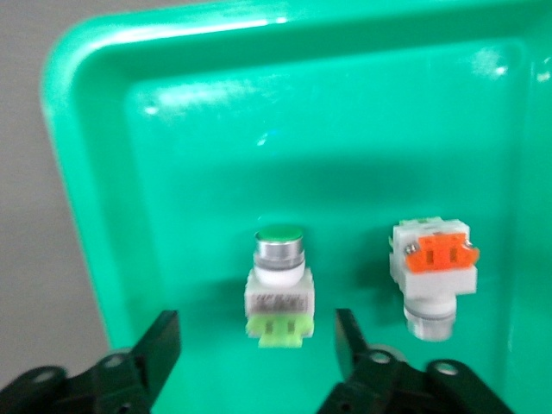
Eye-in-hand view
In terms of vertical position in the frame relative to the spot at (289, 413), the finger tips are further up.
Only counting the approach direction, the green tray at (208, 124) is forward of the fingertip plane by 2.7 centimeters.
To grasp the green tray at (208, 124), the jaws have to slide left.
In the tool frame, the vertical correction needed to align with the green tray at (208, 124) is 10.7 centimeters up.
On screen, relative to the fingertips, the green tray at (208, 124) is higher.
